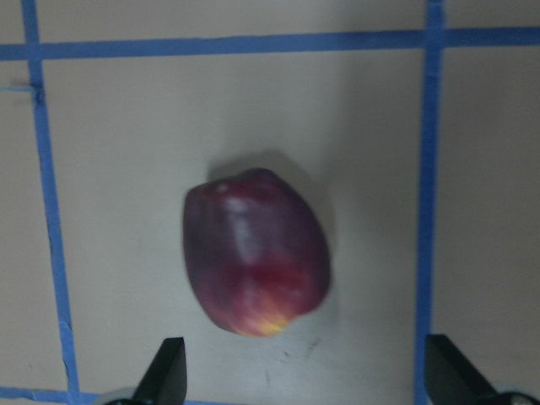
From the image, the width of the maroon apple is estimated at 8.1 cm.
